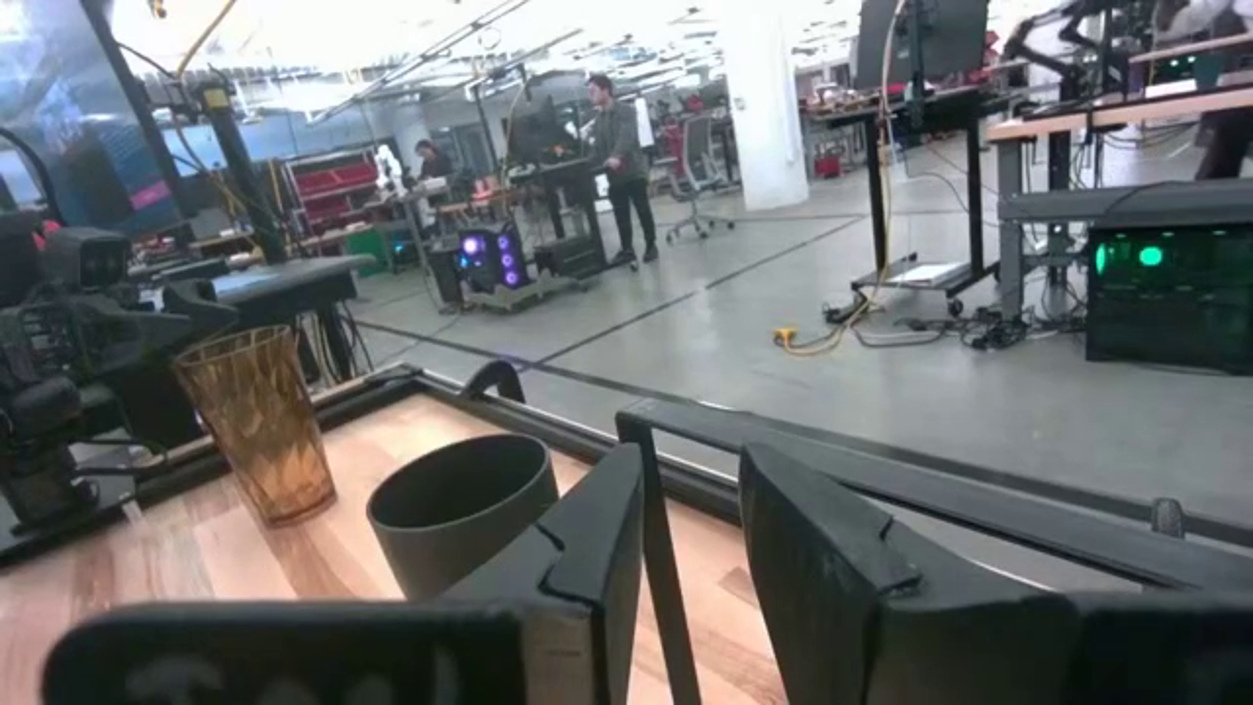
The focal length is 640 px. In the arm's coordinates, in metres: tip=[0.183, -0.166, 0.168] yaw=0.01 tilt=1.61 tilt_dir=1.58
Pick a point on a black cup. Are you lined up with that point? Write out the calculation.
Black cup: pixel (476, 482)
Spot straight below the gripper: below the picture
Error right in the picture ≈ -0.099 m
Error up in the picture ≈ 0.171 m
Picture right, in the arm's axes = (cos(yaw), sin(yaw)) = (cos(0.01), sin(0.01)) = (1.000, 0.010)
Picture up, in the arm's axes = (-sin(yaw), cos(yaw)) = (-0.010, 1.000)
Move = error right · picture right + error up · picture up = -0.099 · (1.000, 0.010) + 0.171 · (-0.010, 1.000) = (-0.101, 0.170) m
Target = tip + move = (0.183, -0.166) + (-0.101, 0.170) = (0.082, 0.004) m
Distance to move = √((-0.101)² + 0.170²) = 0.198 m
Lined up (within 0.02 m)? 0.198 ≥ 0.02, so no
